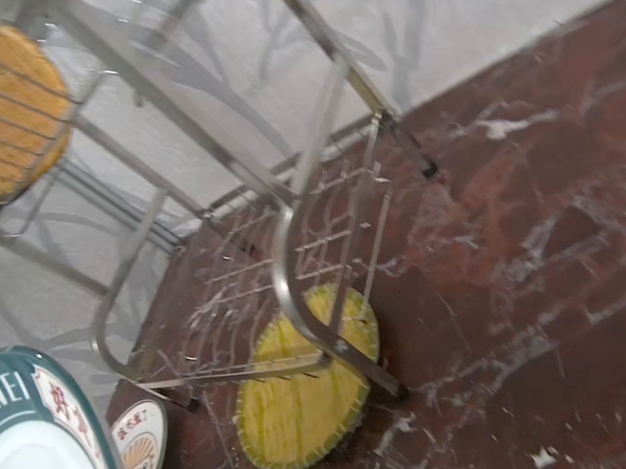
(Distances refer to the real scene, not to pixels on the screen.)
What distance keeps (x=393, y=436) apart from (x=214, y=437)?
0.248m

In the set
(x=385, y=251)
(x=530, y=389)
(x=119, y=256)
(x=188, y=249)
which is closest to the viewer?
(x=530, y=389)

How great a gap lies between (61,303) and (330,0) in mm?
660

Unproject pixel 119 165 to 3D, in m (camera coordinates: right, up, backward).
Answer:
(-0.350, 0.110, -0.859)

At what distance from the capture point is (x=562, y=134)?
382 millimetres

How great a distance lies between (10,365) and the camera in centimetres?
18.8

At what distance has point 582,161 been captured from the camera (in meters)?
0.352

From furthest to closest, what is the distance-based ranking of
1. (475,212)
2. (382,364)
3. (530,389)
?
(475,212) → (382,364) → (530,389)

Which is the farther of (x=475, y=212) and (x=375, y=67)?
(x=375, y=67)

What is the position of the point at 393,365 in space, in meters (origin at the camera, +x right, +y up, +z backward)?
(0.070, -0.107, -0.369)

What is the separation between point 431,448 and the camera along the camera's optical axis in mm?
302

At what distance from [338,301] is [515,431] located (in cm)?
14.8

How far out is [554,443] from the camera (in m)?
0.250

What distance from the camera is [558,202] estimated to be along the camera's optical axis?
347mm

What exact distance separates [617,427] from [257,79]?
57.2cm

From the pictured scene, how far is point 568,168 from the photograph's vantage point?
35.9 centimetres

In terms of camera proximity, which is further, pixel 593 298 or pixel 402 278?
pixel 402 278

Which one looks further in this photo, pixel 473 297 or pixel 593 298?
pixel 473 297

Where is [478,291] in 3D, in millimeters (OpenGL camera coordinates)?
(134, -44, -351)

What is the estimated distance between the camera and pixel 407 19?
0.540 m

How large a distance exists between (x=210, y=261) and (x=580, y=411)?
607 mm

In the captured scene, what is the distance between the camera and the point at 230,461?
0.449 metres

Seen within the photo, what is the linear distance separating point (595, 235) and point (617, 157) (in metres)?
0.065
